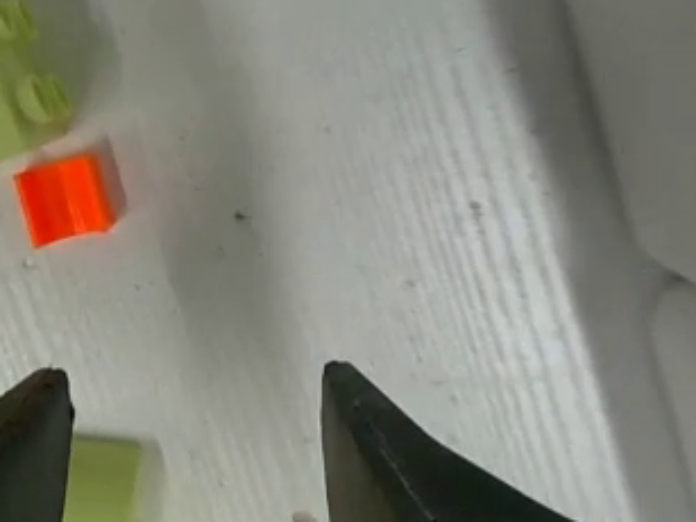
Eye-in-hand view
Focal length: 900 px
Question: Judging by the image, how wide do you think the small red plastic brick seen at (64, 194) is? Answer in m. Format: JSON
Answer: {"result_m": 0.017}

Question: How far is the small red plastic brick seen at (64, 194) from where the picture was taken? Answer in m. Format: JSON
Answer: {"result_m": 0.183}

